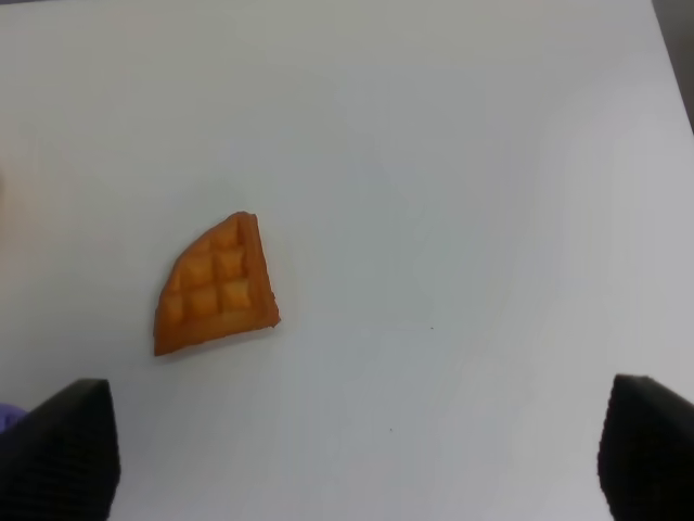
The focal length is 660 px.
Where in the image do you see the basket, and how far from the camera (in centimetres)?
I can't spot any basket.
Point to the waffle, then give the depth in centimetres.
<215, 287>, 44.6 centimeters
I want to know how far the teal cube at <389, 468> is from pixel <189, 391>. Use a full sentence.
I don't see the teal cube anywhere in the frame.
